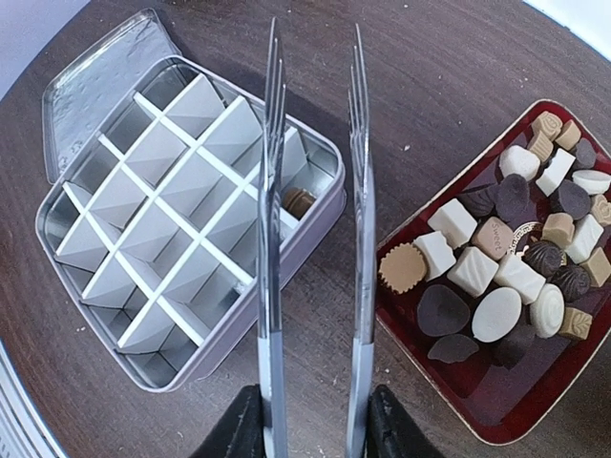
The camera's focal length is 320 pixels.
Input: Turning the camera which way, right or left, would fail to move the tan chocolate cube seen at (558, 229) toward the centre of the frame?
A: left
B: right
Output: A: left
Input: To move the red tray seen at (501, 403) farther from the frame's centre, would a right or left pan of the camera help?
A: right
B: left
Output: B: left
